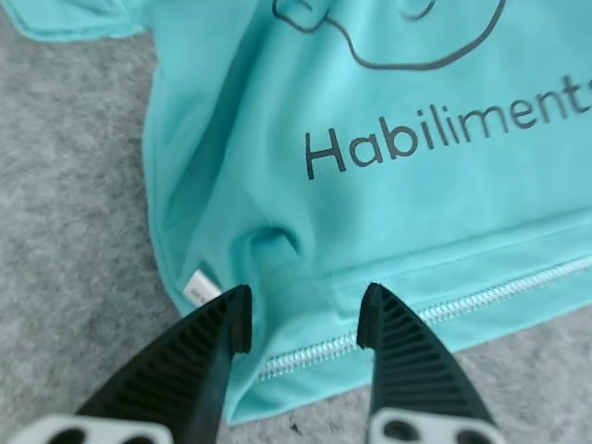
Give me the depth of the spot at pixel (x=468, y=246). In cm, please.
Roughly 16.9 centimetres.
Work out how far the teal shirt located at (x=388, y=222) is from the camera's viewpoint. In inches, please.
Estimated at 6.5 inches.
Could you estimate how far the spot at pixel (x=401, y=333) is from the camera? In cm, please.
Close to 10.2 centimetres.
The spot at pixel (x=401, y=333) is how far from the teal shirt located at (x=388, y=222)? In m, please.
Roughly 0.068 metres.
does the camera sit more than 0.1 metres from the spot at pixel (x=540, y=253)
yes
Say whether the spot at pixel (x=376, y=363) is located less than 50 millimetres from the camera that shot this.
no
